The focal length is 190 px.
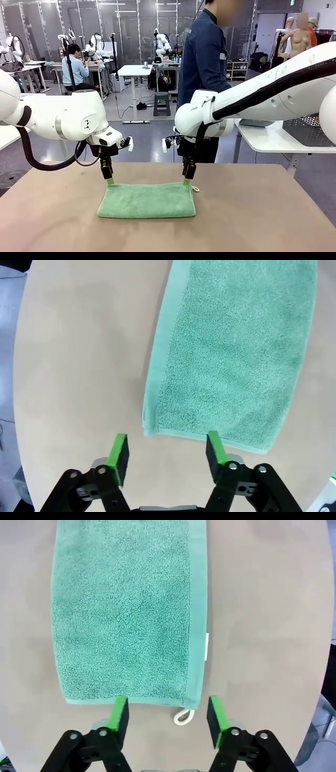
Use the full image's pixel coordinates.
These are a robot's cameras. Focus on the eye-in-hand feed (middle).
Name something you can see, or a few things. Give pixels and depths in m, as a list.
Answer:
- towel (231, 354): 0.197 m

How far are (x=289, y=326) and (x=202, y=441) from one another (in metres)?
0.178

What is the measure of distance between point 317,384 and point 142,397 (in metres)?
0.236

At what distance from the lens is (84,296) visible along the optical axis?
180 mm

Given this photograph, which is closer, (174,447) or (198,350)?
(198,350)

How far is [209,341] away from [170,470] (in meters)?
0.170

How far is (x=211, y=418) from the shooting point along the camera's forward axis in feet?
0.715

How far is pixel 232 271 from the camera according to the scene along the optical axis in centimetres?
17.1

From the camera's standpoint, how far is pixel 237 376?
0.204 meters

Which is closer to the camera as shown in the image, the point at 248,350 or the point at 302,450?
the point at 248,350

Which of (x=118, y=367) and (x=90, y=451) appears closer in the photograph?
(x=118, y=367)

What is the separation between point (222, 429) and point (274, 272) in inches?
7.90

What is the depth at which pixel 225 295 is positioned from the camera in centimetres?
17.9

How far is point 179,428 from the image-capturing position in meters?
0.221

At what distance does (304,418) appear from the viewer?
22.0cm

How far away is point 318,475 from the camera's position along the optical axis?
10.06 inches

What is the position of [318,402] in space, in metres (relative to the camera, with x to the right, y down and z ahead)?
(0.217, 0.020, 0.214)

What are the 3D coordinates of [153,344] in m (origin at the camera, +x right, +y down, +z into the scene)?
(-0.015, -0.046, 0.194)
